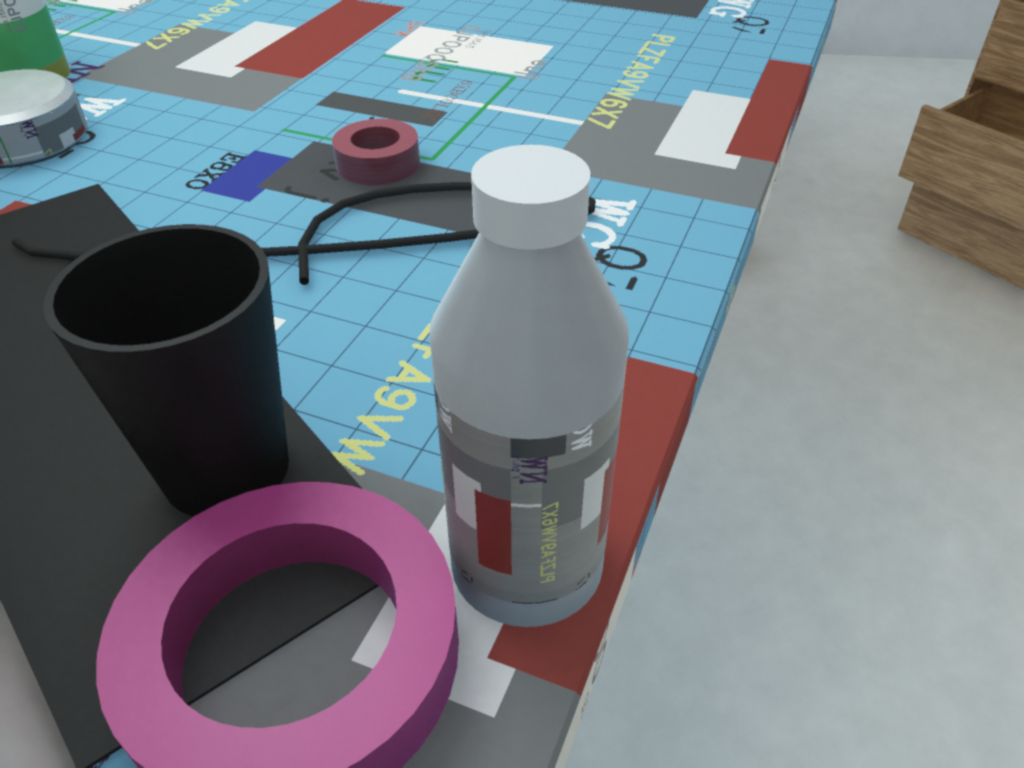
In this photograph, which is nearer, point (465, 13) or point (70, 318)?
point (70, 318)

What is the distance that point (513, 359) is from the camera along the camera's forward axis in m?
0.220

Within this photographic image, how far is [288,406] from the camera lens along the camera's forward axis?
382 mm

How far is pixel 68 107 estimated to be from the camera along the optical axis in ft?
1.836

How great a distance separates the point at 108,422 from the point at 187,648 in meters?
0.131

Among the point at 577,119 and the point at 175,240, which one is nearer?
the point at 175,240

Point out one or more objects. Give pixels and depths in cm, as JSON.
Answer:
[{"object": "cup", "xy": [189, 383], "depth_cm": 27.7}]

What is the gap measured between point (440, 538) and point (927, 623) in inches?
41.67

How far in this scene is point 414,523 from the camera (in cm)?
30.3

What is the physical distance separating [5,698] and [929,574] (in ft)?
4.123

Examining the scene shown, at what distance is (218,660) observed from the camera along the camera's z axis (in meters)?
0.290

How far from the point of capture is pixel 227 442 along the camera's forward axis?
30.5 centimetres

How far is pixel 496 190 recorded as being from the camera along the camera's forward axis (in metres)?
0.204

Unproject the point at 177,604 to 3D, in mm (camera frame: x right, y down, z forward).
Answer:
(-114, 75, 283)

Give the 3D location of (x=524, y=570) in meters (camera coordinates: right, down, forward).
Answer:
(0.004, 0.062, 0.277)

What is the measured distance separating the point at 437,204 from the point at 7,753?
15.28 inches

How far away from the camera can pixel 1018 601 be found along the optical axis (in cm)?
118.0
